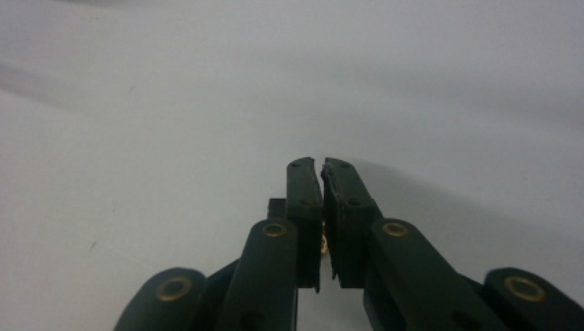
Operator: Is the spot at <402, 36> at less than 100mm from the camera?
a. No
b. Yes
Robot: a
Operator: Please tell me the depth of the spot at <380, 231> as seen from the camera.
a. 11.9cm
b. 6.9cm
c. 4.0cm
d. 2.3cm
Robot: b
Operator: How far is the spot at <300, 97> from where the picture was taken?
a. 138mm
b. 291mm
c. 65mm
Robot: a
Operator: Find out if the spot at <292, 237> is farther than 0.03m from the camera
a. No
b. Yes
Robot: b
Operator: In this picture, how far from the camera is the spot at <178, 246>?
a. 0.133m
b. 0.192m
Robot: a
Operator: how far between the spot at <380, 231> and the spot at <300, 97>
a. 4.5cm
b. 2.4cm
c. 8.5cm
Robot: c
